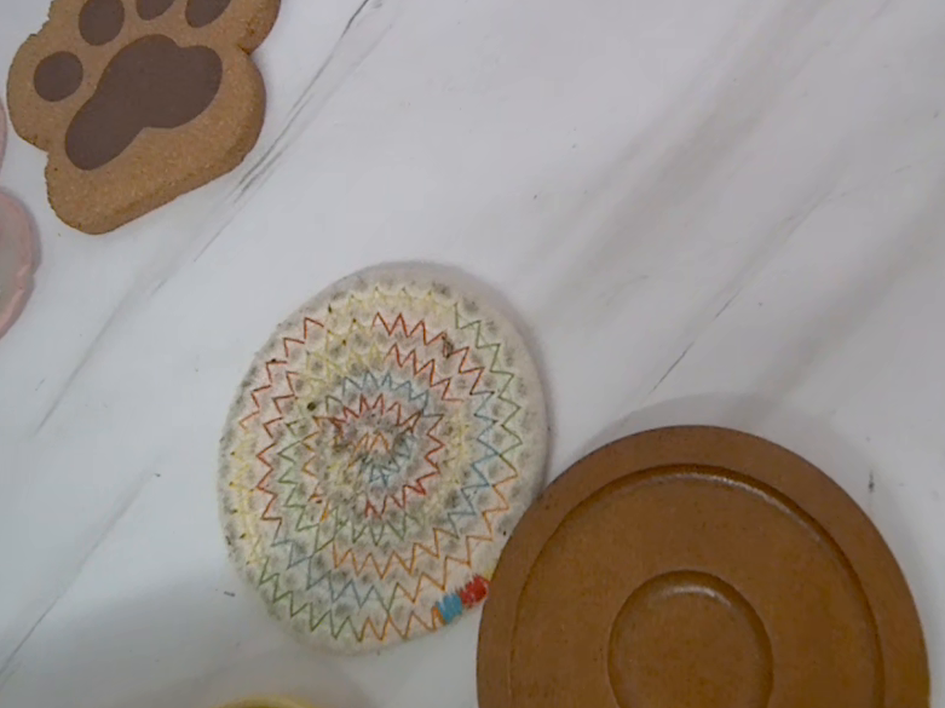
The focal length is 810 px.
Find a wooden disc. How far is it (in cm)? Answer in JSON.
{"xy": [702, 635], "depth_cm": 20.2}
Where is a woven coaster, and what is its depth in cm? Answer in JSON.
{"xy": [387, 419], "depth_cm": 23.9}
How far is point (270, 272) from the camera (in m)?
0.270
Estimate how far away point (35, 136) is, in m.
0.307
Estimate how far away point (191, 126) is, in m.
0.286
